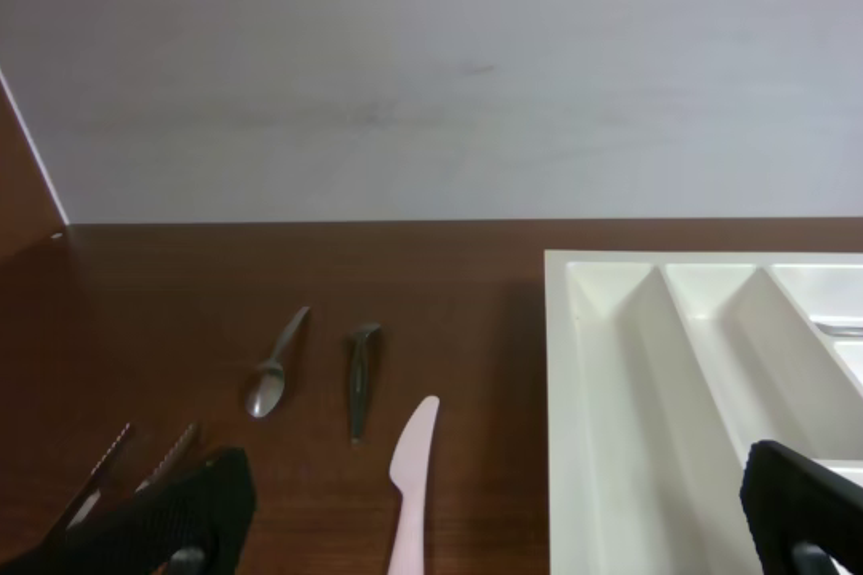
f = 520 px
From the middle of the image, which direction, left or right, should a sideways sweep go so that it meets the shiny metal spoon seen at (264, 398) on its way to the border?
left

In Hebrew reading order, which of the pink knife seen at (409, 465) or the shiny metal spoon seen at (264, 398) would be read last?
the shiny metal spoon

